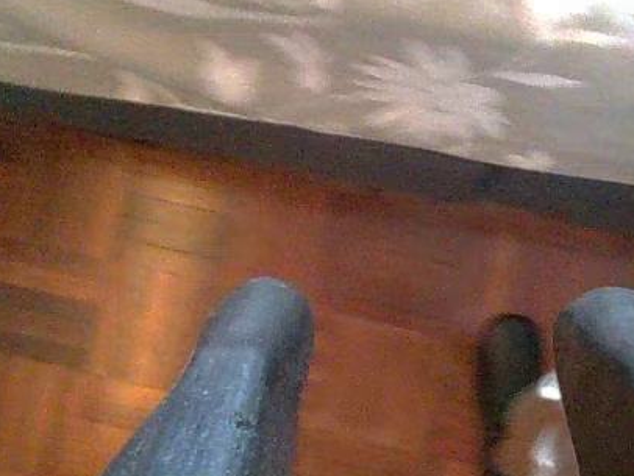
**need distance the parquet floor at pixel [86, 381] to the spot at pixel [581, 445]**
72.5cm

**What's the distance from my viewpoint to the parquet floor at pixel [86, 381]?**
73.8cm

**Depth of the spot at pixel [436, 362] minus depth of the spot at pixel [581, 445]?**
58.4cm

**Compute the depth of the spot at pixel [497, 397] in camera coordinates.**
62.6cm

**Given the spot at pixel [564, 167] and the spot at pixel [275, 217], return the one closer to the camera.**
the spot at pixel [564, 167]

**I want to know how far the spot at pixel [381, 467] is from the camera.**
67.9cm

